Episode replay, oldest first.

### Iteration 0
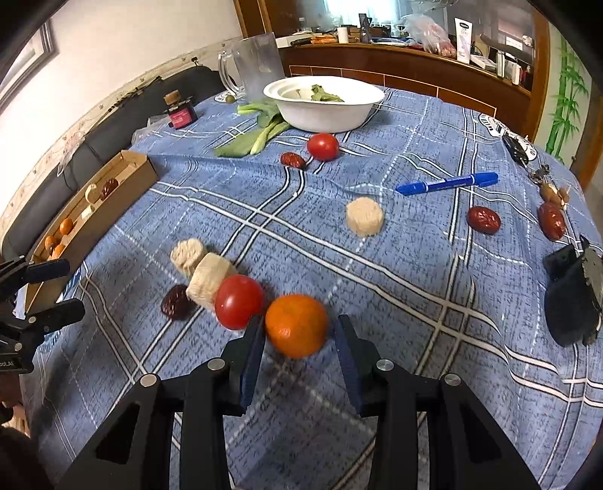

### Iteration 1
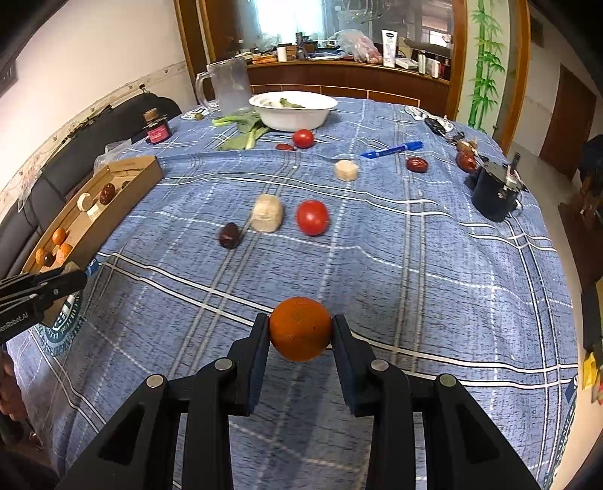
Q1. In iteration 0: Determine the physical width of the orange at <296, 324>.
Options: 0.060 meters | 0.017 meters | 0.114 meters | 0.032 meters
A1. 0.032 meters

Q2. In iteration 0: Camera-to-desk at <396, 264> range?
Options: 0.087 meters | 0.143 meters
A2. 0.143 meters

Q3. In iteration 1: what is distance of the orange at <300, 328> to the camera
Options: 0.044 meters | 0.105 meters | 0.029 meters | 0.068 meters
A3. 0.105 meters

